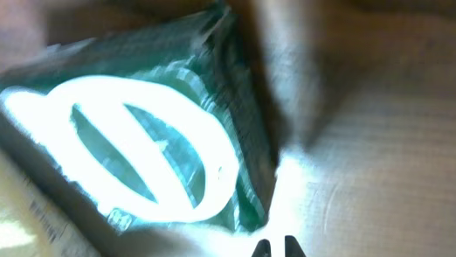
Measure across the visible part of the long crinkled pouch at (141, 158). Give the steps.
Physical size ≈ 5.9 cm
Edges: (108, 37), (160, 226)
Apparent size = √((160 − 108)² + (226 − 37)²) = 196 px
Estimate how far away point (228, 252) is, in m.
0.162
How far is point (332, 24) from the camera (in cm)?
7.4
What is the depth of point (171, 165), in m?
0.076
